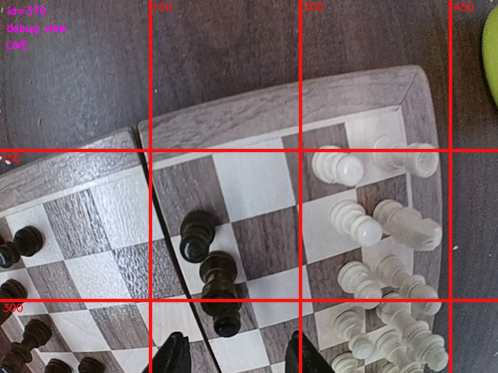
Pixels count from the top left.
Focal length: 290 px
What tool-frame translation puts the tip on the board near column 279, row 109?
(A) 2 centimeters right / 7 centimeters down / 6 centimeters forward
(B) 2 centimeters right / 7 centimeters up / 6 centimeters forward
B
